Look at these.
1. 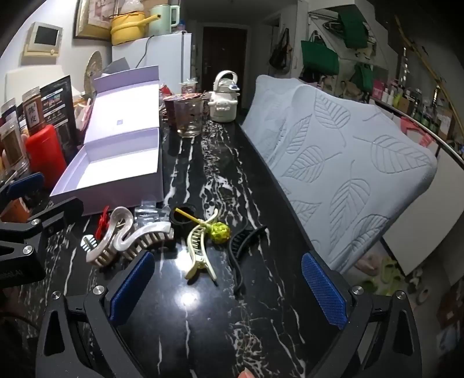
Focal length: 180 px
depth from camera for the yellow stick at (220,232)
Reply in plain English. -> The yellow stick at (220,232) has a depth from the camera of 0.222 m.
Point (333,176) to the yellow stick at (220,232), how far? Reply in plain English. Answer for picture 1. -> The segment joining point (333,176) and the yellow stick at (220,232) has a length of 0.298 m.
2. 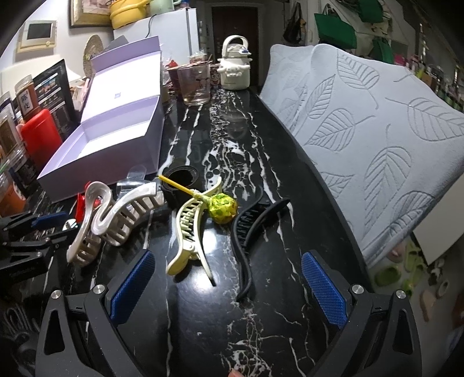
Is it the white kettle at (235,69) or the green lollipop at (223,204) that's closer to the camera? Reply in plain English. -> Between the green lollipop at (223,204) and the white kettle at (235,69), the nearer to the camera turns out to be the green lollipop.
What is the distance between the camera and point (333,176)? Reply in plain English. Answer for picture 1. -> The range from the camera to point (333,176) is 0.355 m.
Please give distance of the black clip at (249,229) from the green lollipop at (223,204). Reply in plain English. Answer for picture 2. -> The distance separating the black clip at (249,229) and the green lollipop at (223,204) is roughly 0.031 m.
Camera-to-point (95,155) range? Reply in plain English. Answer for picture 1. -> The distance between the lens and point (95,155) is 0.378 m.
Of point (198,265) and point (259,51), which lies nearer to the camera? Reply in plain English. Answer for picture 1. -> Of the two, point (198,265) and point (259,51), the one nearest the camera is point (198,265).
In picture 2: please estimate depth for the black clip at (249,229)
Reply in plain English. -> The depth of the black clip at (249,229) is 0.147 m.
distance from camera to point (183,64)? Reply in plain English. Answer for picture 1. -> Point (183,64) is at a depth of 0.834 m.
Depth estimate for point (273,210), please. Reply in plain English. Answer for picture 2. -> The picture puts point (273,210) at a depth of 0.164 m.
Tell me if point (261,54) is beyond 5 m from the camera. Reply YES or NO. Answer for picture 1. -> NO.
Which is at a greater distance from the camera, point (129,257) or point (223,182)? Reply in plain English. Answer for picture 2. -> Comparing how far point (129,257) and point (223,182) are from the camera, the farther is point (223,182).
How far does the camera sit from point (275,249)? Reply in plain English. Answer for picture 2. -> From where the picture was taken, point (275,249) is about 0.151 m away.
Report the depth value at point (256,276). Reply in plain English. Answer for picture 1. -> Relative to the camera, point (256,276) sits at a depth of 0.203 m.
